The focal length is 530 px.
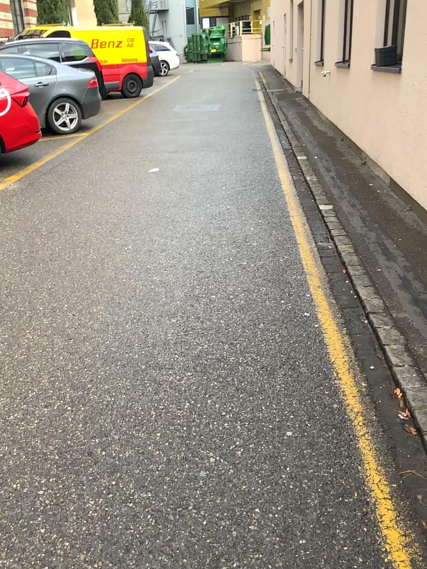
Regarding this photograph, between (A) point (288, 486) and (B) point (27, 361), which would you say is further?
(B) point (27, 361)

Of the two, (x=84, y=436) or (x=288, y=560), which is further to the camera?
(x=84, y=436)

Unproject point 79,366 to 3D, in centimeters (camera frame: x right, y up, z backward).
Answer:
(-67, -41, -267)

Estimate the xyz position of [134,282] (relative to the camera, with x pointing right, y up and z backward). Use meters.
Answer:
(-0.53, 0.02, -3.56)

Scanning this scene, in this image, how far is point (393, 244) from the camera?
12.9 ft

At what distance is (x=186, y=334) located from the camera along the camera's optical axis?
9.67 feet

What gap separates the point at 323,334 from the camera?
293 centimetres

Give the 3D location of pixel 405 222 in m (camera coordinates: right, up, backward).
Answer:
(1.57, 0.51, -4.35)

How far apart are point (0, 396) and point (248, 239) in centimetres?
238

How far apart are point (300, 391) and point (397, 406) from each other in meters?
0.42

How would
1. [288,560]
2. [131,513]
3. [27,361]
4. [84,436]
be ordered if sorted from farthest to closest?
[27,361], [84,436], [131,513], [288,560]

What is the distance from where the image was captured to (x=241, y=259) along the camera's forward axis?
12.8ft

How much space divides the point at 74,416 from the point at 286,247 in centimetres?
234

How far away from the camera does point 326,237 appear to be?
14.2ft

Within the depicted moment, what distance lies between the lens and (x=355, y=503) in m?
1.89

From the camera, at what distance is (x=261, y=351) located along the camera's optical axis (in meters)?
2.79

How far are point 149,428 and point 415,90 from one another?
364cm

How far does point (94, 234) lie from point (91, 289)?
104cm

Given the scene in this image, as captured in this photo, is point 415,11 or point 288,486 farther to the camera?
point 415,11

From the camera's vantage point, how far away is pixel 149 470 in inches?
79.8

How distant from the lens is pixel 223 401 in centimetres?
241

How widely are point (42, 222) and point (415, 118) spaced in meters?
3.34

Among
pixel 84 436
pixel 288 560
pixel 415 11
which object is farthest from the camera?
pixel 415 11
